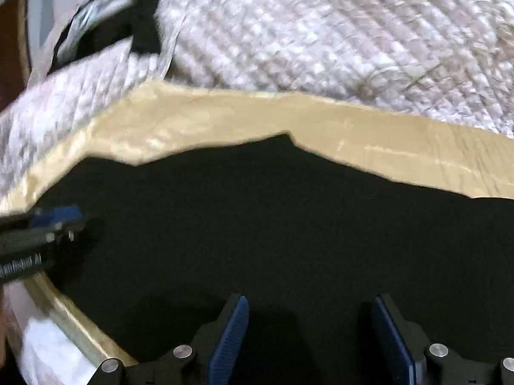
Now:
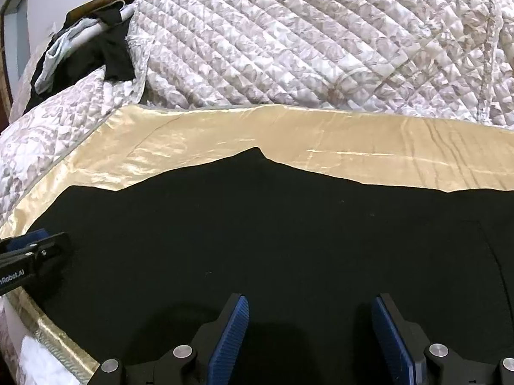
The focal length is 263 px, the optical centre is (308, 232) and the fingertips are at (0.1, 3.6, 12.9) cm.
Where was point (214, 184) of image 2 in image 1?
[236, 166]
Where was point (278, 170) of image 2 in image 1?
[304, 159]
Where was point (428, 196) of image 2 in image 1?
[451, 199]
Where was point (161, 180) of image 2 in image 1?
[182, 158]
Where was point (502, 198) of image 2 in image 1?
out of view
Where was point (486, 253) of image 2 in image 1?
[502, 261]
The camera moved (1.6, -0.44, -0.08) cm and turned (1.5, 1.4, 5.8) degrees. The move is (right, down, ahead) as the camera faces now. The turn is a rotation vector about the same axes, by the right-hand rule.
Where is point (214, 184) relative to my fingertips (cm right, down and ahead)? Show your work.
In image 1: (236, 166)
Lens distortion: too large to triangulate
Depth by eye ≈ 22.2 cm
Right of the camera ≈ -8.4 cm
Down from the camera ≈ -4.3 cm
From the fingertips = (right, down, depth) - fingertips = (-8.4, -4.3, 22.2) - (0.1, 3.6, 12.9) = (-8.5, -7.9, 9.3) cm
Between the fingers? no
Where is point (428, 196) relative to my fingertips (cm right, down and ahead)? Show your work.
In image 1: (451, 199)
Lens distortion: too large to triangulate
Depth by eye ≈ 19.5 cm
Right of the camera ≈ 9.7 cm
Down from the camera ≈ -2.9 cm
From the fingertips = (right, down, depth) - fingertips = (9.7, -2.9, 19.5) - (0.1, 3.6, 12.9) = (9.6, -6.5, 6.6) cm
Between the fingers? no
